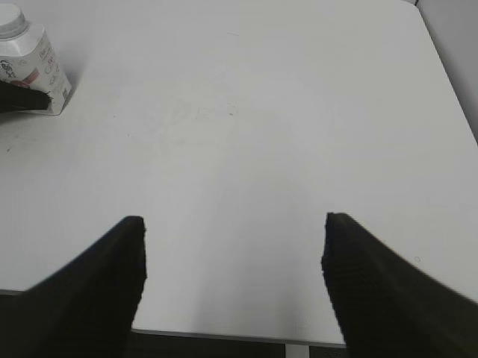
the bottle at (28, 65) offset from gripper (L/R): 21.3 centimetres to the left
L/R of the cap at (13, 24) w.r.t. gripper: left
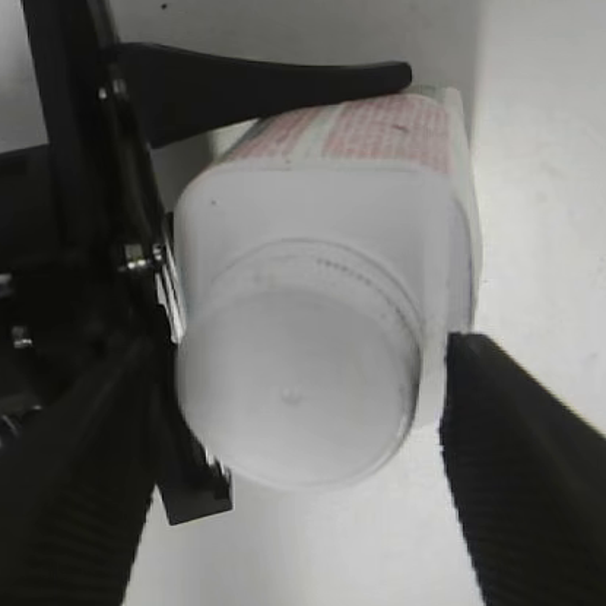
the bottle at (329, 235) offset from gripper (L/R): 0.5 centimetres to the right
